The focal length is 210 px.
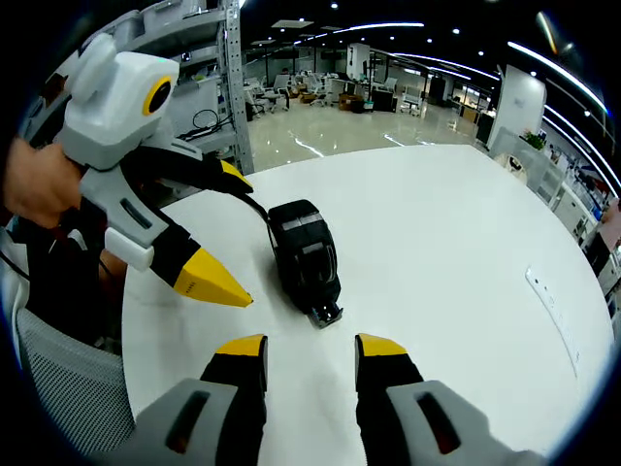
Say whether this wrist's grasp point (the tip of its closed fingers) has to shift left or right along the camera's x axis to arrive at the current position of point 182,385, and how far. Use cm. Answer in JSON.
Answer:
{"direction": "left", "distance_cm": 5.1}

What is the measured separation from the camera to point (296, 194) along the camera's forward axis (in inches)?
13.01

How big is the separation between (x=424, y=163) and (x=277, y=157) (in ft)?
6.935

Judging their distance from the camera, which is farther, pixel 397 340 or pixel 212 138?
pixel 212 138

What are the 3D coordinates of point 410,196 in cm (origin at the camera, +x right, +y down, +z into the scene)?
(17.3, -7.7, 33.4)

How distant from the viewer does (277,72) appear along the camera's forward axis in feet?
13.627

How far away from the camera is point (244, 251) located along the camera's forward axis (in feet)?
0.816

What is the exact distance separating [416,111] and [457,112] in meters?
1.692

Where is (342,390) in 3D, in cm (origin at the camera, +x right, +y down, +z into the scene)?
(2.4, 13.1, 14.2)

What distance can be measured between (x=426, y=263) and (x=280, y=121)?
3.837m

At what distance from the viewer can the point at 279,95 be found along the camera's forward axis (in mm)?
3475

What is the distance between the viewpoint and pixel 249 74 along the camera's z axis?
3923 millimetres

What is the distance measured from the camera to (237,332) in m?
0.178

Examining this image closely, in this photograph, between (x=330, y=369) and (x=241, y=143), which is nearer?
(x=330, y=369)

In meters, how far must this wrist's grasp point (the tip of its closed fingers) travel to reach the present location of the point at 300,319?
0.069

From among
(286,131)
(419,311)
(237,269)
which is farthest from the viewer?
(286,131)

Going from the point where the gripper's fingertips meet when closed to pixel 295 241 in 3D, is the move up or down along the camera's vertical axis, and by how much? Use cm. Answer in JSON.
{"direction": "up", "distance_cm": 6.0}

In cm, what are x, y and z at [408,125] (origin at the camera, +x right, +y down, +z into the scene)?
(192.5, -231.9, 340.4)

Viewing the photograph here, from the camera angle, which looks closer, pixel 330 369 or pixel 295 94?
pixel 330 369

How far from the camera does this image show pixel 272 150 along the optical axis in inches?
94.64

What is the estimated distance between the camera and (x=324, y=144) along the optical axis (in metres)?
2.521

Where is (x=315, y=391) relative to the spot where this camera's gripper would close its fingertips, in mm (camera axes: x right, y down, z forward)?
(-3, 69, 16)

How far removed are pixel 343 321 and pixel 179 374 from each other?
181mm

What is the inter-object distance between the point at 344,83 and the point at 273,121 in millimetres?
2080

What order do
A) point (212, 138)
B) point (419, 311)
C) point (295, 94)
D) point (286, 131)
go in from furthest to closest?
1. point (295, 94)
2. point (286, 131)
3. point (212, 138)
4. point (419, 311)

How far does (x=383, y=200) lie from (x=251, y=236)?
0.705 feet

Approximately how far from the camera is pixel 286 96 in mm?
3580
